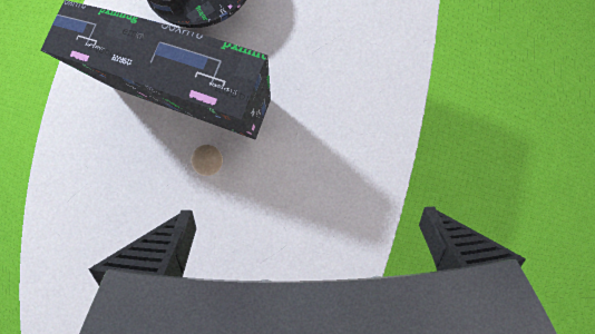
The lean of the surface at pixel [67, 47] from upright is 90°.
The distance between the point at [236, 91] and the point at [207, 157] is 15 cm.
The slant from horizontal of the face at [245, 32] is 0°.
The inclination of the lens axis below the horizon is 86°.
